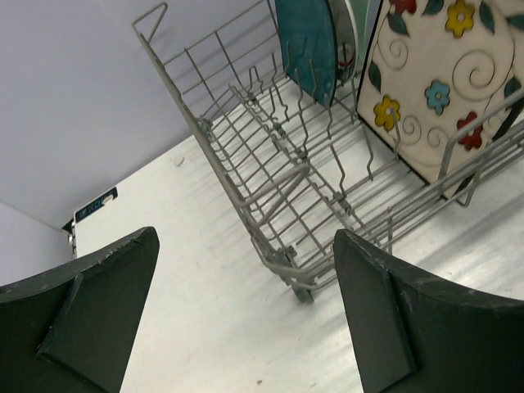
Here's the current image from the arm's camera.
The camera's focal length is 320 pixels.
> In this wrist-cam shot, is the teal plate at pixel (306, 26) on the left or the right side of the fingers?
right
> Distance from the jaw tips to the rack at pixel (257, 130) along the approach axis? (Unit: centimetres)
37.1
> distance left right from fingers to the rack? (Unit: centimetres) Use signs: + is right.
0.6
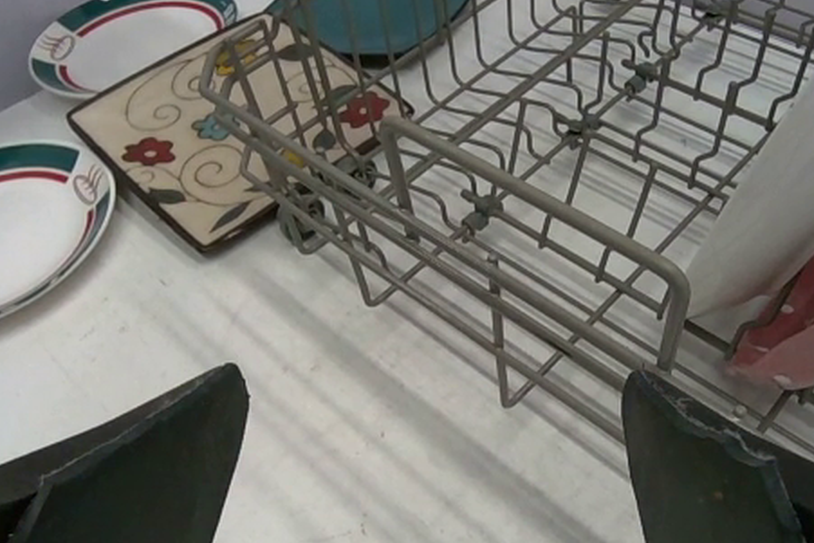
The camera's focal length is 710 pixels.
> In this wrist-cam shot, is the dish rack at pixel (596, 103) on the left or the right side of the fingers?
right
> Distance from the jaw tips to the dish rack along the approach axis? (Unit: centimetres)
37.8
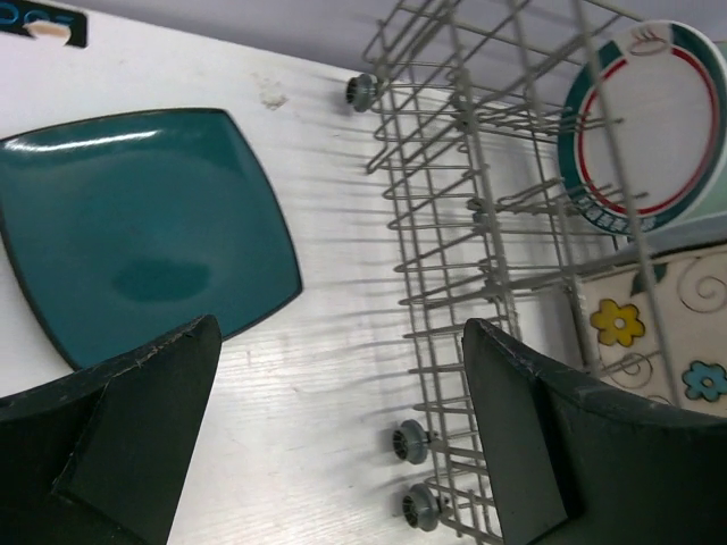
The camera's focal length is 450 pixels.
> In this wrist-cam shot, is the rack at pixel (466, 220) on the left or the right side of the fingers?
right
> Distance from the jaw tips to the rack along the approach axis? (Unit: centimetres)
25.1
